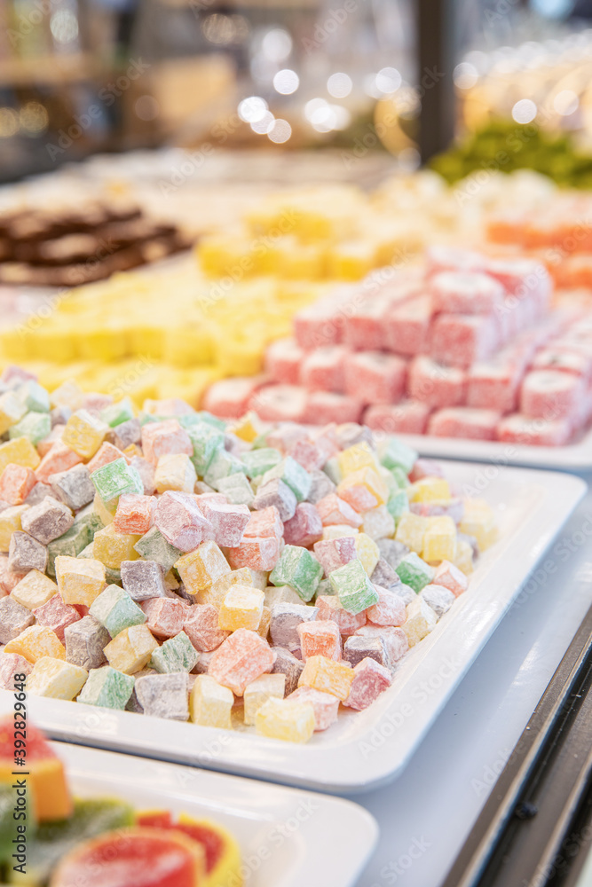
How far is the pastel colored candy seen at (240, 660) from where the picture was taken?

0.537 m

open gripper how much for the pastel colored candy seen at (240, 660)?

0.018 m

